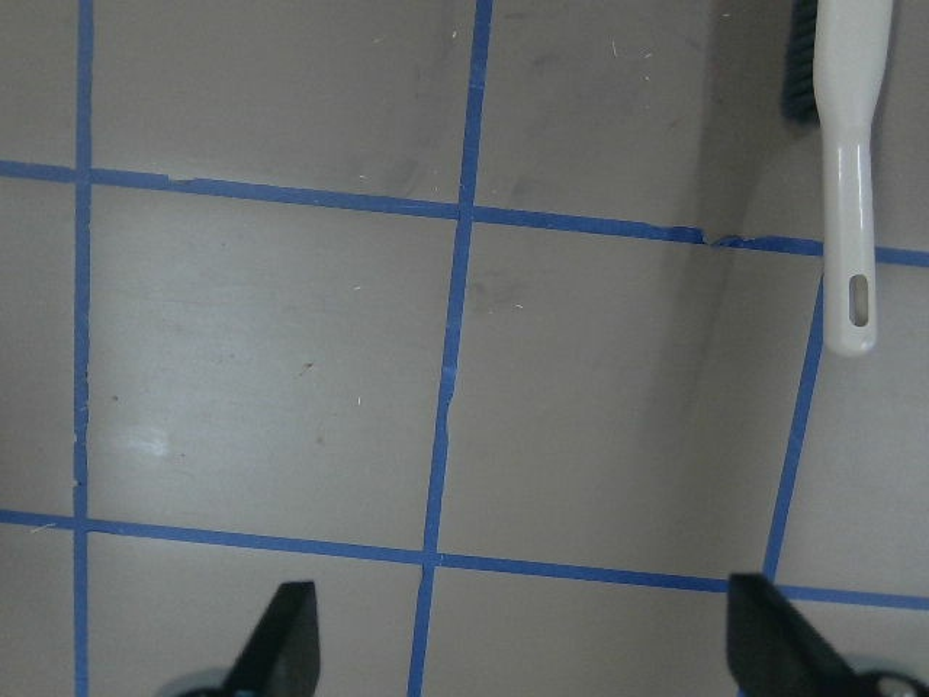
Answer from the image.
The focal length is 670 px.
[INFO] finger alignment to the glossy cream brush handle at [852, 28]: right 19 centimeters, up 21 centimeters
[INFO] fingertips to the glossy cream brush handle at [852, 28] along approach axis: 22 centimeters
